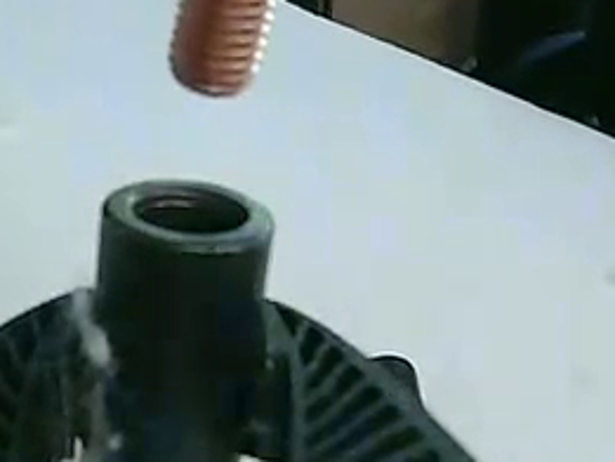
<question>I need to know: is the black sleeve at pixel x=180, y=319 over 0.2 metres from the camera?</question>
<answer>nope</answer>
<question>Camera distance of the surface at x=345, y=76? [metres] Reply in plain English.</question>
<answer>The depth is 0.461 metres.</answer>
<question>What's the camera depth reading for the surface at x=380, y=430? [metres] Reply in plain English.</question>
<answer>About 0.108 metres from the camera.</answer>
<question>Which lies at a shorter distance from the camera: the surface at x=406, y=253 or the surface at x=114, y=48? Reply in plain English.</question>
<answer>It looks like the surface at x=406, y=253 is nearer.</answer>
